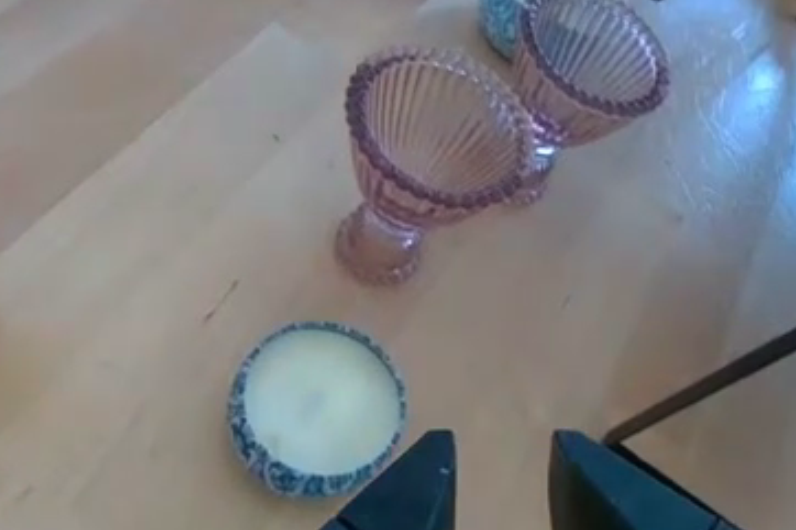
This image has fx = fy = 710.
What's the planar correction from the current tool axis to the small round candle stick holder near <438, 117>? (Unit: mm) left: 9 mm; up: 41 mm
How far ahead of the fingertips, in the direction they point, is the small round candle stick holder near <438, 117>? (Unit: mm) ~189 mm
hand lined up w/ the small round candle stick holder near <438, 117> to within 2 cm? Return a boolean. false
